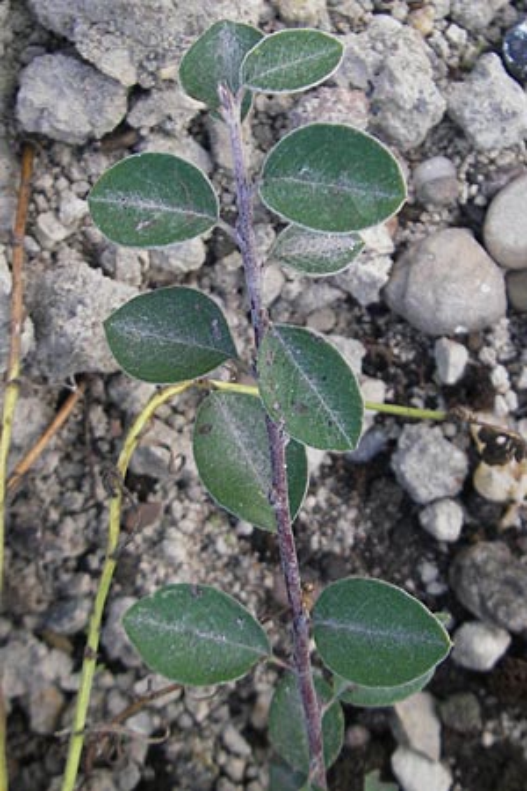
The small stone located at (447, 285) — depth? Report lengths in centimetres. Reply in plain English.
Seen from the camera, the small stone located at (447, 285) lies at a depth of 29.8 cm.
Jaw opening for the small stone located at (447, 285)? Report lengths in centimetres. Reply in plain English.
Edge to edge, the small stone located at (447, 285) spans 2.3 cm.
